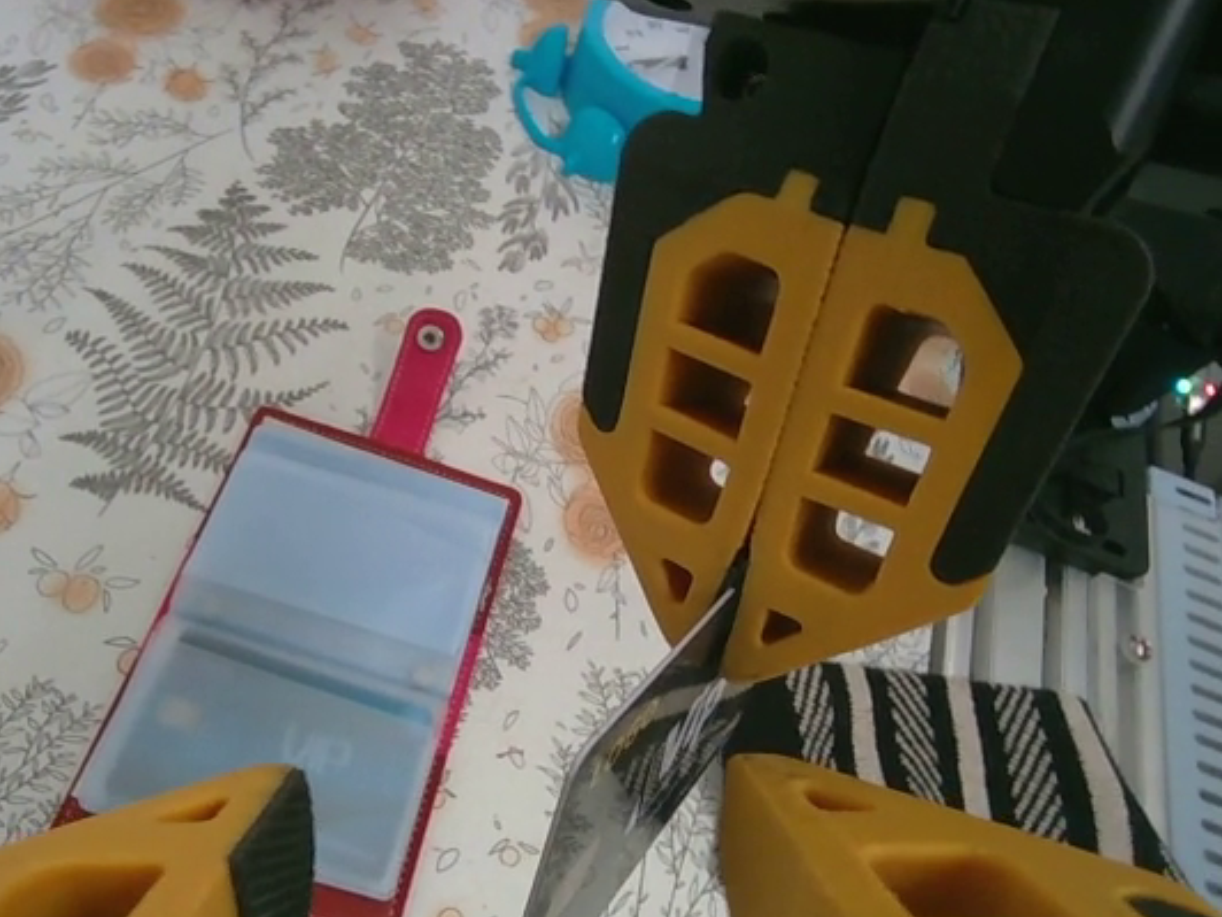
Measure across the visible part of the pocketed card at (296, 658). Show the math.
Physical size ≈ 10.0 cm
Edges: (168, 604), (453, 725)
Size in pixels = √((453 - 168)² + (725 - 604)²) = 310 px
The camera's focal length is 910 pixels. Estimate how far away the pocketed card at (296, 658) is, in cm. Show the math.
Depth = focal length × physical size / size in pixels = 910 × 10.0 / 310 = 29.4 cm
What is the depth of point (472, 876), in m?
0.276
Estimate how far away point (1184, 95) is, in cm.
8.0
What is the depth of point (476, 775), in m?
0.291
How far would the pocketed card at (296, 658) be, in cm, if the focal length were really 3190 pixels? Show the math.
Depth = focal length × physical size / size in pixels = 3190 × 10.0 / 310 = 102.9 cm
